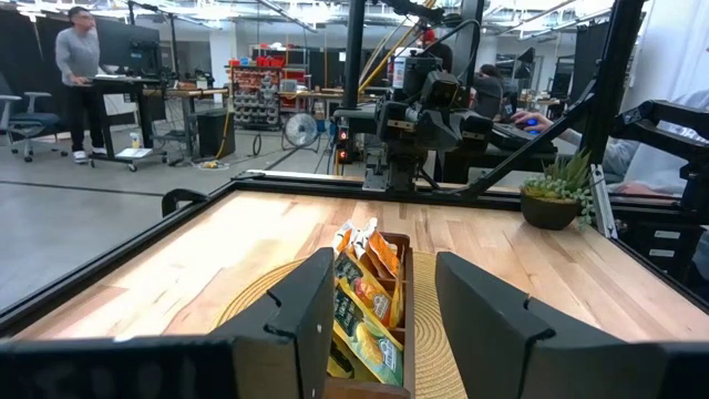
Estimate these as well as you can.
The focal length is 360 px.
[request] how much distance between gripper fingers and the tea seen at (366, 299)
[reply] ~9.1 inches
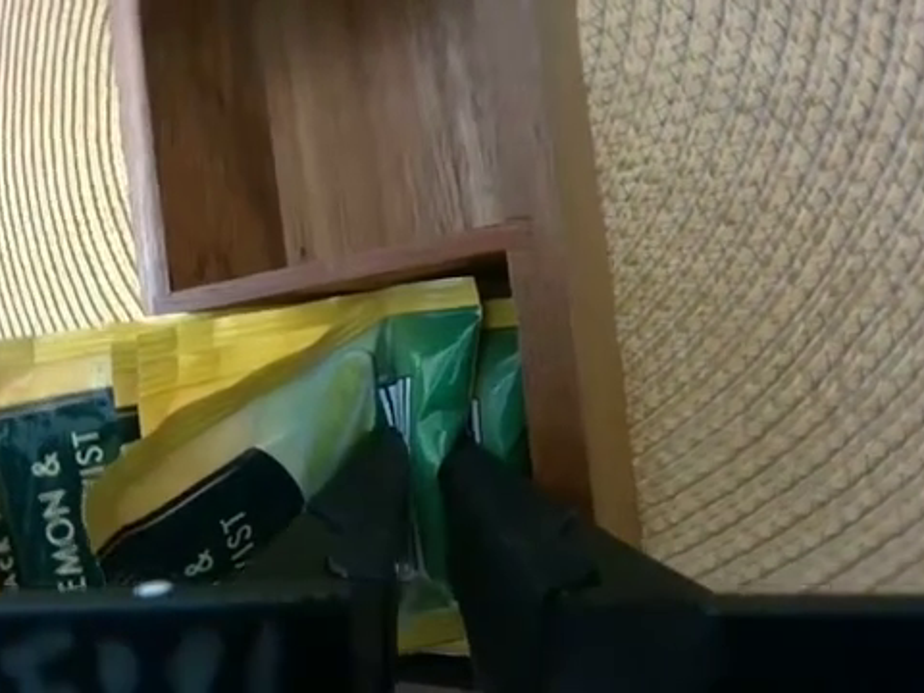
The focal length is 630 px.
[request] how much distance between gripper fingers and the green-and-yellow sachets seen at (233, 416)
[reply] ~1.4 inches
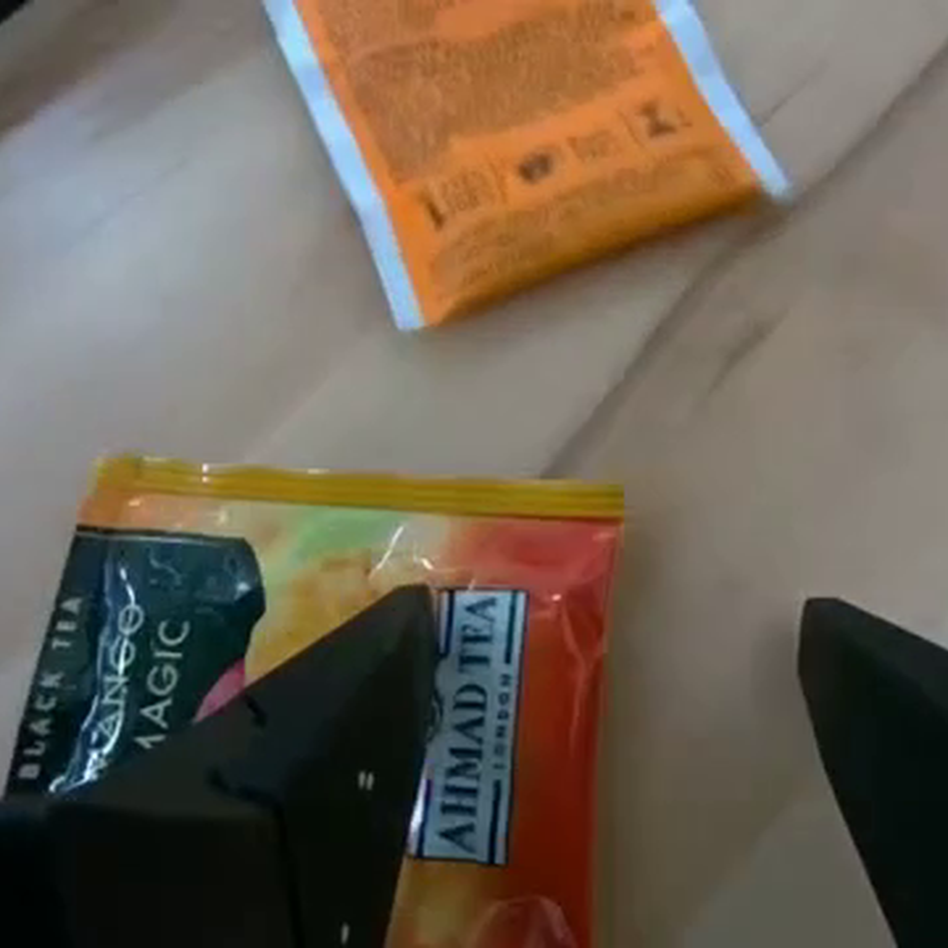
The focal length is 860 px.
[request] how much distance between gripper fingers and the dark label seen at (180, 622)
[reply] ~2.2 inches
